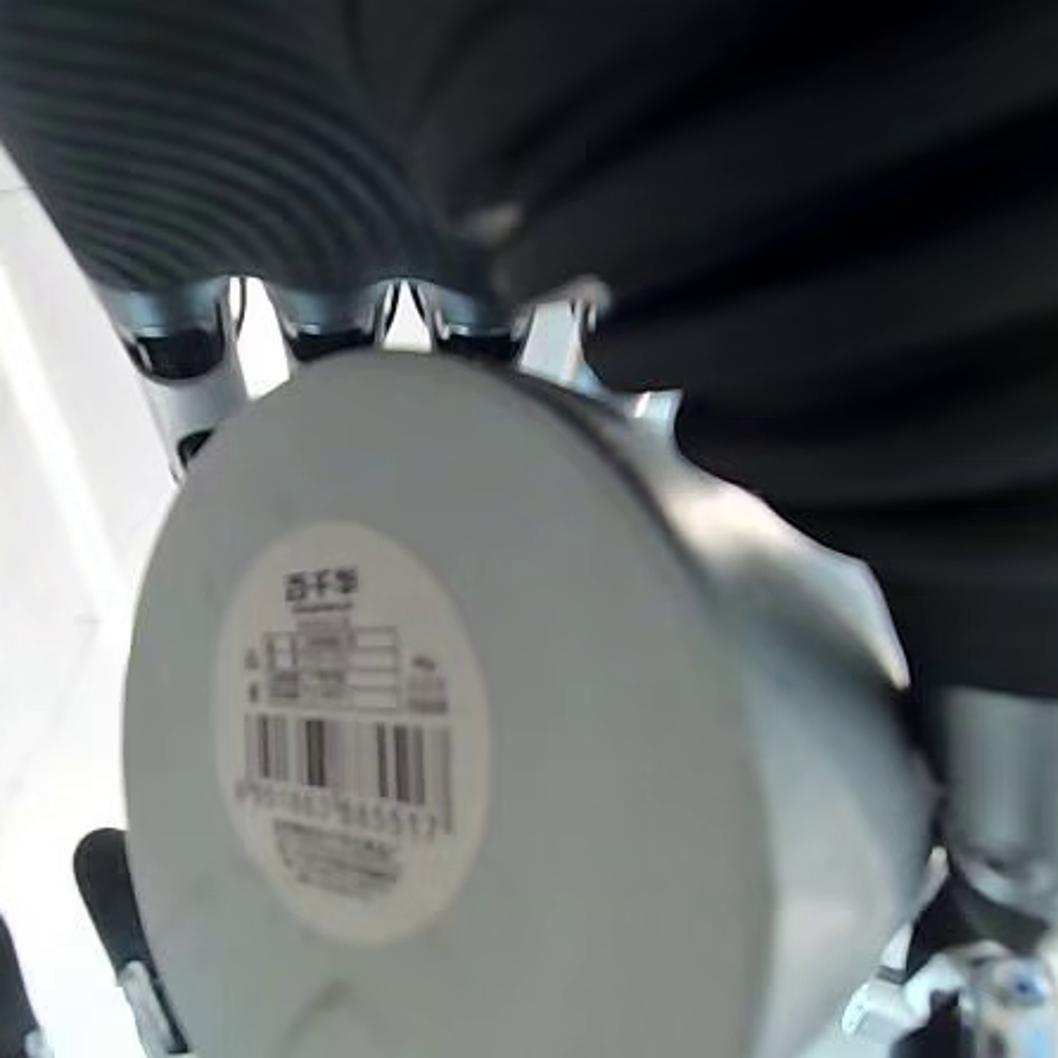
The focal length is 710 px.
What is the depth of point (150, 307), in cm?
9.3
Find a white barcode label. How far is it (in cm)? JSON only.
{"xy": [352, 729], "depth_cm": 7.8}
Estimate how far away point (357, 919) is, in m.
0.080
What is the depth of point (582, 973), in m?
0.065
